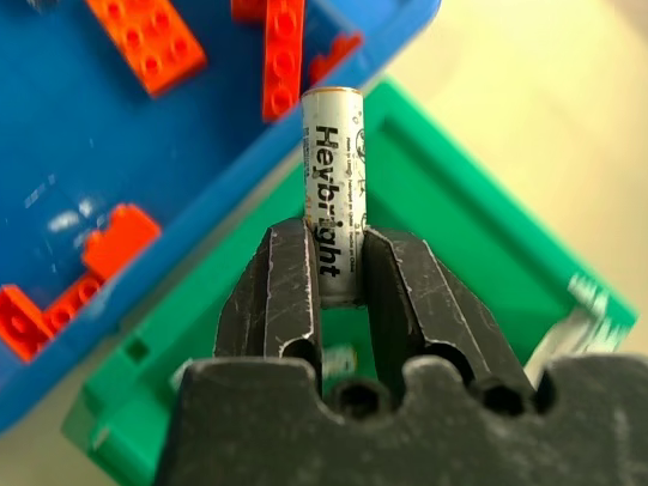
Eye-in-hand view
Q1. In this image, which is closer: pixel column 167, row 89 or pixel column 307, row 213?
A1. pixel column 307, row 213

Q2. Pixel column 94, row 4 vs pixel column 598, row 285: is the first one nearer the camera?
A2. no

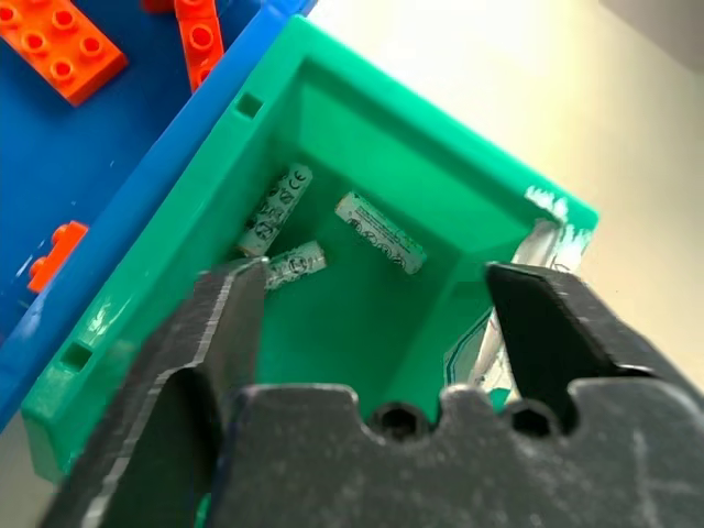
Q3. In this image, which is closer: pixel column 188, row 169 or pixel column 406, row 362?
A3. pixel column 188, row 169

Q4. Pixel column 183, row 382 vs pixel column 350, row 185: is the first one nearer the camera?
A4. yes

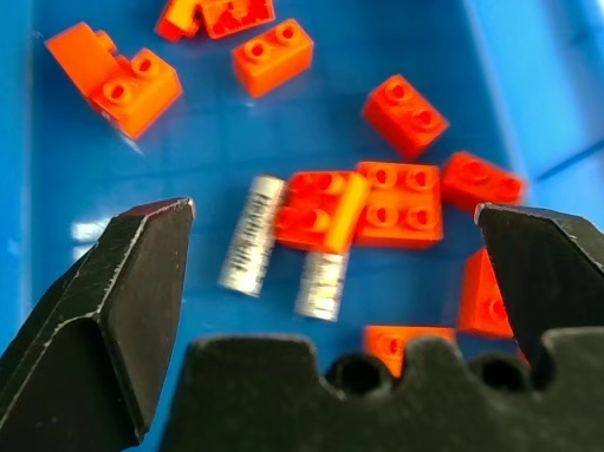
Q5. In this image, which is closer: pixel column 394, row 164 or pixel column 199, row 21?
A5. pixel column 394, row 164

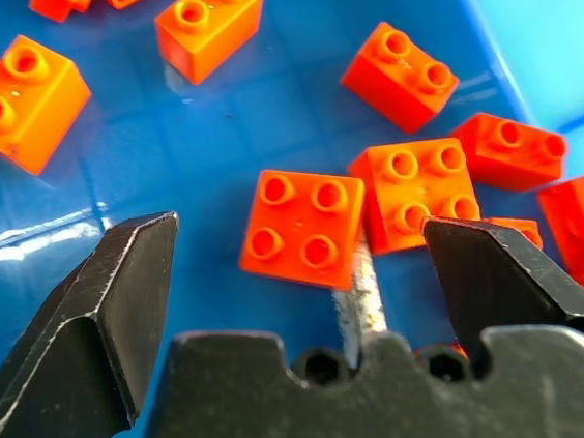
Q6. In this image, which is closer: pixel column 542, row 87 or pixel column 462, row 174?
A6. pixel column 462, row 174

